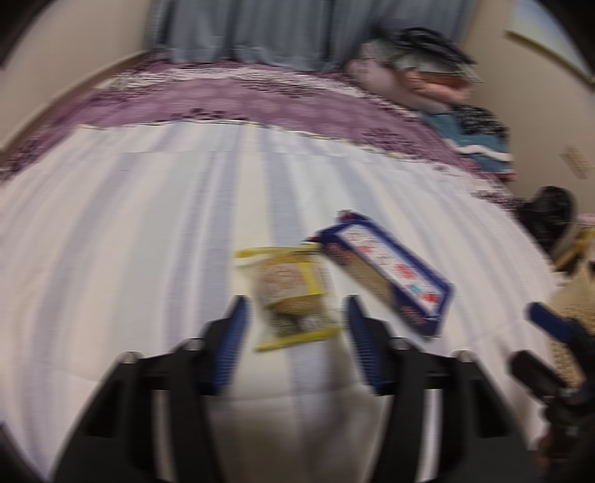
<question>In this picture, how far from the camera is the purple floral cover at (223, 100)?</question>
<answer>51.7 cm</answer>
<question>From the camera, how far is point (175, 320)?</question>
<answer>11.4 cm</answer>
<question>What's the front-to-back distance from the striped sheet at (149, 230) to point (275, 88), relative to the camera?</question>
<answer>51.0 cm</answer>
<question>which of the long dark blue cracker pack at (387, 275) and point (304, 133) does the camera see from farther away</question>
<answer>point (304, 133)</answer>
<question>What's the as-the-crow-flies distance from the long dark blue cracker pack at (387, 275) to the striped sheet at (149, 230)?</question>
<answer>17.7 cm</answer>
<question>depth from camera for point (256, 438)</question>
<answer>8.2 cm</answer>
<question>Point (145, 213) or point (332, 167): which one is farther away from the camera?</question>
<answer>point (332, 167)</answer>
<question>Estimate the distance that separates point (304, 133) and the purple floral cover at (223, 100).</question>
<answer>27.1 cm</answer>
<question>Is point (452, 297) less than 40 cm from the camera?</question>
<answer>yes</answer>
